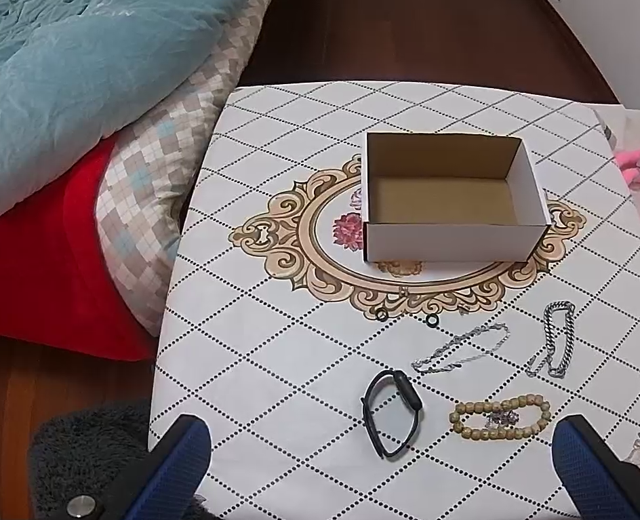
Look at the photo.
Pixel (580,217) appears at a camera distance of four hundred nineteen millimetres.
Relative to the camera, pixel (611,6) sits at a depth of nine hundred forty-one millimetres.
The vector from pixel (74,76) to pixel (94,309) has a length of three hundred seven millimetres.
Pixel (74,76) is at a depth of four hundred eighteen millimetres.
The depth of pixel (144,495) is seventy-three millimetres.
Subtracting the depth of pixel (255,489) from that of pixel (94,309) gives one hundred ninety-five millimetres.
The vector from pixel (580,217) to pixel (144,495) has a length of four hundred ninety-eight millimetres.
